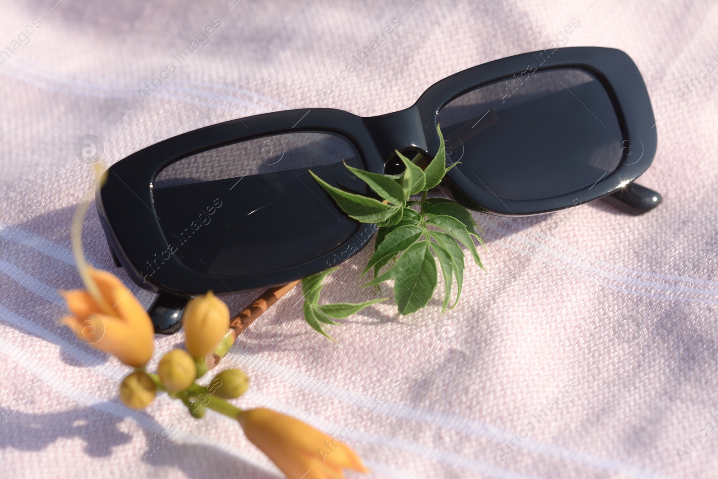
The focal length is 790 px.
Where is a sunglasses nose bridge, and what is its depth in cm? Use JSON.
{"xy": [397, 132], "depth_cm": 20.7}
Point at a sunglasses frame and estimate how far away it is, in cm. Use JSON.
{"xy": [372, 150], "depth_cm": 20.6}
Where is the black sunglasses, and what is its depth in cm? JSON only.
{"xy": [304, 232], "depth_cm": 19.8}
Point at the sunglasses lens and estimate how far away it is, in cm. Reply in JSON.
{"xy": [256, 203], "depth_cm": 19.9}
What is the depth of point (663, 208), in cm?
23.7
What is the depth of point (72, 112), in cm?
24.8
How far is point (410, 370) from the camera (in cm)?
19.7
